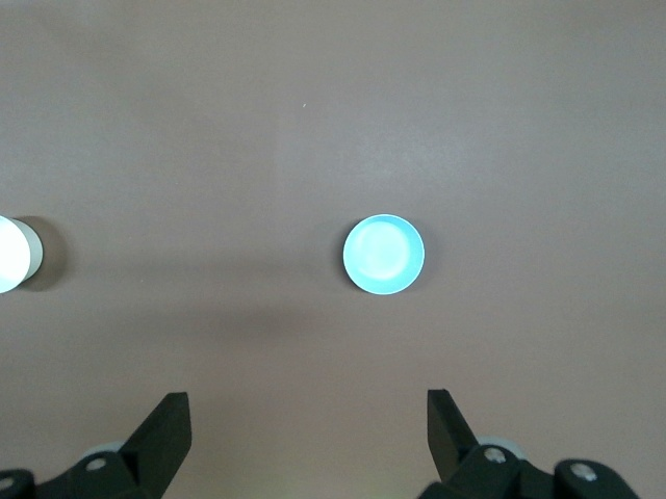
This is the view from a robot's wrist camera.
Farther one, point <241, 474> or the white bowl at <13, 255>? point <241, 474>
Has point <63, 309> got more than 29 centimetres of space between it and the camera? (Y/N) Y
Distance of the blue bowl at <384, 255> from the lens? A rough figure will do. 64 centimetres
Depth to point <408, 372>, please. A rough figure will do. 67 centimetres
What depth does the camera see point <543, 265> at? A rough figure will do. 65 centimetres
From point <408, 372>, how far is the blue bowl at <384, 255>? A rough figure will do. 20 centimetres
